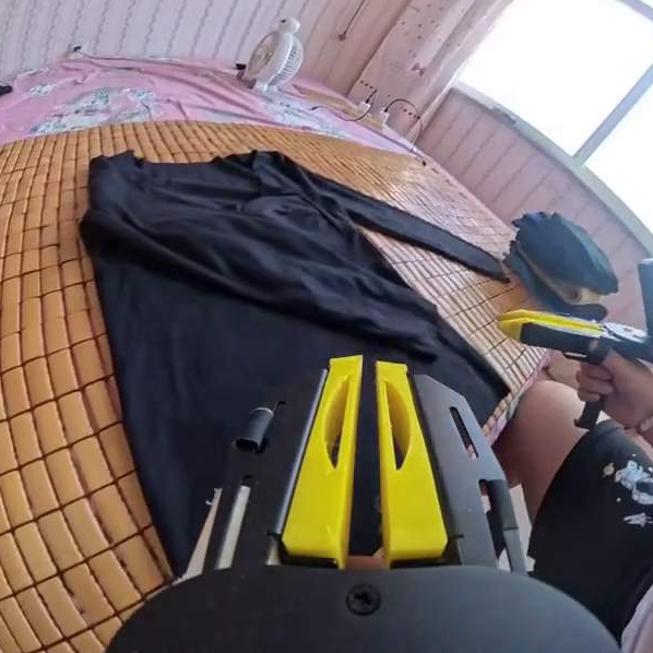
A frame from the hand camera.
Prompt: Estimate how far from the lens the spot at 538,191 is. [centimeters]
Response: 138.3

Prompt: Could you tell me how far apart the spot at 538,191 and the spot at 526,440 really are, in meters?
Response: 1.612

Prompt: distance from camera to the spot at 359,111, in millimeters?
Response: 1255

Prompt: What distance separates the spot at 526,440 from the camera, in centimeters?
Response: 41.9

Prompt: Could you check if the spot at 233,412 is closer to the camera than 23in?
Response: Yes

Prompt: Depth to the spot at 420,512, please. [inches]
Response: 2.4

